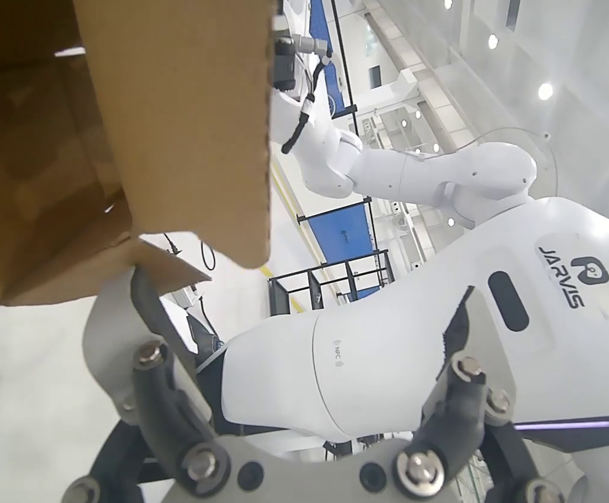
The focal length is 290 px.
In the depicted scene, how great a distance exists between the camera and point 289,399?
41.5 centimetres

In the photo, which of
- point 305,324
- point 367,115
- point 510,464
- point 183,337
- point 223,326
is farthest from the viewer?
point 367,115

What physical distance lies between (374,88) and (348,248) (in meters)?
3.291

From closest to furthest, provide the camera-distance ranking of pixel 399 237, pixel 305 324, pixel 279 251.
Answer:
pixel 305 324 < pixel 279 251 < pixel 399 237

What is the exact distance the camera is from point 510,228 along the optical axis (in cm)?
33.1

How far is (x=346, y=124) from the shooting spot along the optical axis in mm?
3523

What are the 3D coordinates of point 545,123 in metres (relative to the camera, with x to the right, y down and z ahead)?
(3.250, -1.747, 3.722)

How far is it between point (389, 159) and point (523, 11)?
16.047 ft

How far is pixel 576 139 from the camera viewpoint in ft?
11.008

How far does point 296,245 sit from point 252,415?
3.636 m

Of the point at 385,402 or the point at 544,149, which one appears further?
the point at 544,149

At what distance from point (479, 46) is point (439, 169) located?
5496mm

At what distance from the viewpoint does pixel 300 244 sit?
429.8cm

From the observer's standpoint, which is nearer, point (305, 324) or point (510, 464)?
point (510, 464)

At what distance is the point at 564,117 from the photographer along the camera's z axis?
3424 mm

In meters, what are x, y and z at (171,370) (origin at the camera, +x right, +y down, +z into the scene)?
(-0.037, 0.033, 0.078)

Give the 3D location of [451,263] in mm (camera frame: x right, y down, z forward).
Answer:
(194, 16, 369)

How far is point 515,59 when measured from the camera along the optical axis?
384.3cm

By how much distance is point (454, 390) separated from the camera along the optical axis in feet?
0.230

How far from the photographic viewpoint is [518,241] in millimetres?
310

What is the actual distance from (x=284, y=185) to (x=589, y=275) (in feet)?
13.161

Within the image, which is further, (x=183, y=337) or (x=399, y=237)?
(x=399, y=237)

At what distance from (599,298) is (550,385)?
3.71 inches
